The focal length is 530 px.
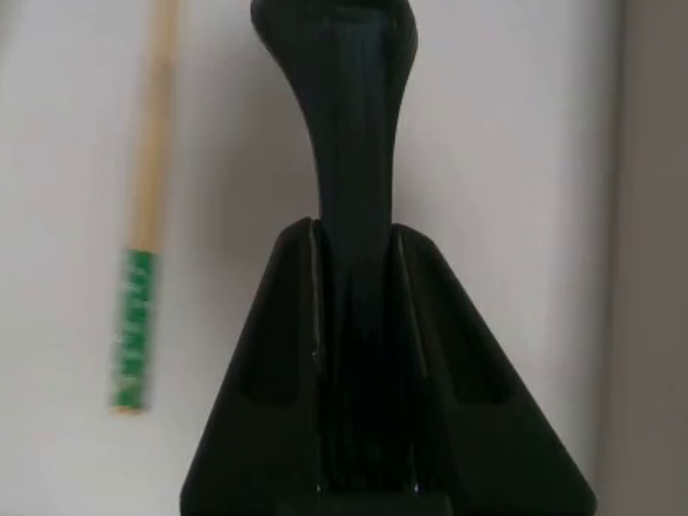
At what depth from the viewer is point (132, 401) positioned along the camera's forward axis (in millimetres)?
245

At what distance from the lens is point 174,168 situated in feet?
0.839

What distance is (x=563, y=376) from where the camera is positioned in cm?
25.7

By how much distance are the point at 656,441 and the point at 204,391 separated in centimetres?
19.1

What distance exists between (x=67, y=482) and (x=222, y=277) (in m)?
0.118

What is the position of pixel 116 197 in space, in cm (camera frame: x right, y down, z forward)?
(-11.2, -2.9, 25.6)

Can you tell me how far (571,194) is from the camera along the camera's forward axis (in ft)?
0.875

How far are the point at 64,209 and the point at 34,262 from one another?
29 millimetres

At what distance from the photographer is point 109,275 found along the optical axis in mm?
255

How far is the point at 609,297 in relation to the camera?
0.258 meters

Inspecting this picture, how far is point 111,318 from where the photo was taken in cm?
25.2

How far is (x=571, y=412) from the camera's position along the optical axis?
0.254 meters

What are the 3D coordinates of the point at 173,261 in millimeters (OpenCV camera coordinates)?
(-83, 2, 256)

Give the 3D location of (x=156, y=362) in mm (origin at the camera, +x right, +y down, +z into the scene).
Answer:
(-88, 49, 248)

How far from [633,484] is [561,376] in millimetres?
52

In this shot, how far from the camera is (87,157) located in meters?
0.255

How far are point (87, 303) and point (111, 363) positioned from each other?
0.104 feet

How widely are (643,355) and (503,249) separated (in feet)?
0.242
